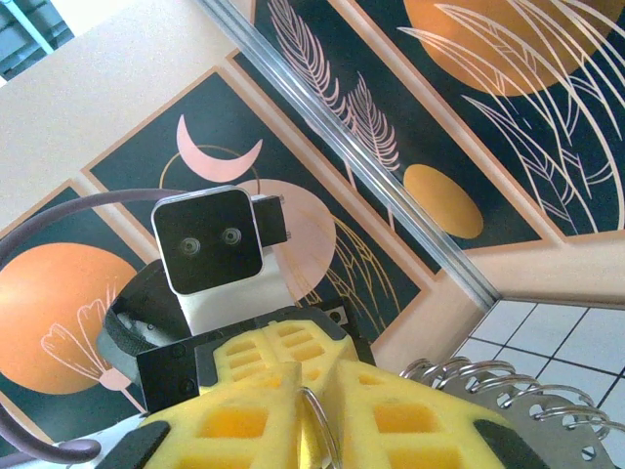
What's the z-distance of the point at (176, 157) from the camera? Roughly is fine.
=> 731 mm.
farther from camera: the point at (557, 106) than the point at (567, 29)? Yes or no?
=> Yes.
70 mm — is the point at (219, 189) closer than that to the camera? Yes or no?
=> No.
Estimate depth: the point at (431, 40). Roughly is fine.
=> 465 mm.
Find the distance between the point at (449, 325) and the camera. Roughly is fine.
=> 800 mm.
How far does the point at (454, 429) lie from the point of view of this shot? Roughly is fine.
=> 61 mm.
